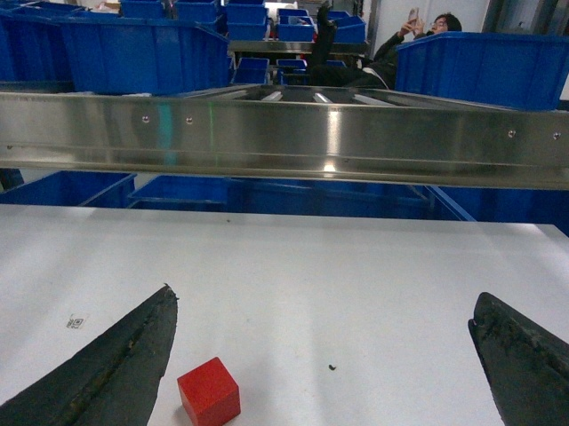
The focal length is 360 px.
Compute the up-down displacement of the block seen at 208,393 from the gripper's pointing axis in the gripper's frame. Use centimeters.
17.2 centimeters down.
What's the horizontal offset of the block seen at 208,393 from the tool tip in this view in centimeters?
My estimate is 7.2 centimeters to the left.
Forward distance along the gripper's axis, fingertips to the block seen at 208,393 in centimeters?
Roughly 8.6 centimeters ahead of the tips.
